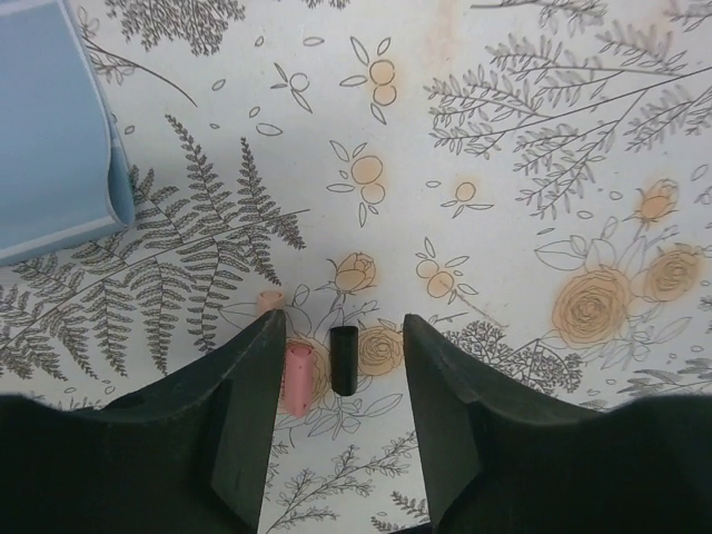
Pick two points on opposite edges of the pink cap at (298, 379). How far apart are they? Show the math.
Actual span ≈ 3.2 cm
Endpoints: (296, 416), (300, 347)
Span in pixels = sqrt((300 - 296)^2 + (416 - 347)^2) = 69 px
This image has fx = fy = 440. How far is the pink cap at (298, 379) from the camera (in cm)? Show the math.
Distance = focal length * actual span / span in pixels = 440 * 3.2 / 69 = 20.4 cm
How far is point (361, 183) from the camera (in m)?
0.18
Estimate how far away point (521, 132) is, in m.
0.18
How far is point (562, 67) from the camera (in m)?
0.17
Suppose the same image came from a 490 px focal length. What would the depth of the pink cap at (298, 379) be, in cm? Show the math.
Distance = focal length * actual span / span in pixels = 490 * 3.2 / 69 = 22.7 cm
